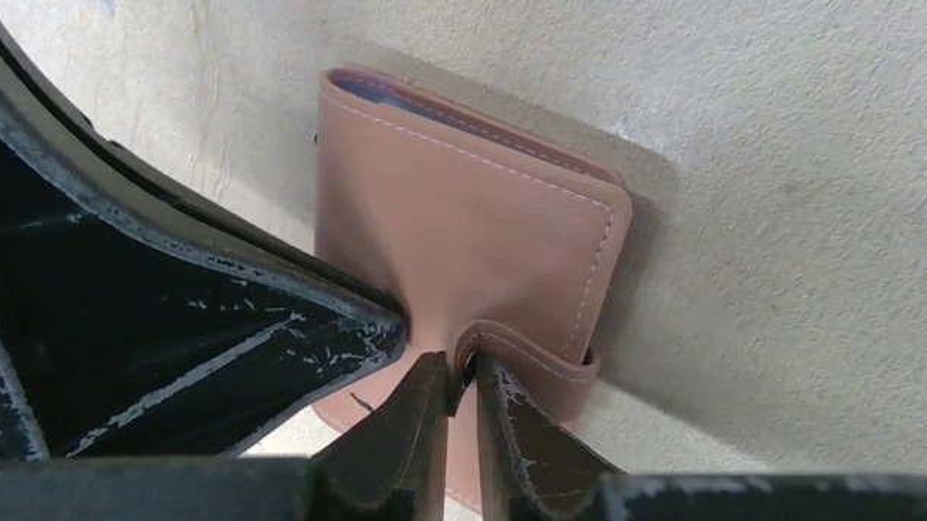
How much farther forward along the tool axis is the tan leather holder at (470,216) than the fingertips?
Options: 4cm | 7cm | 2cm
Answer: 2cm
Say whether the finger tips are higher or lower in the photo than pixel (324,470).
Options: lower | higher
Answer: higher
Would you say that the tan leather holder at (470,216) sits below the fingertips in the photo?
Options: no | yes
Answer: no
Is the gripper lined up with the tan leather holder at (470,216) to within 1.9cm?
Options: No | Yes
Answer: No
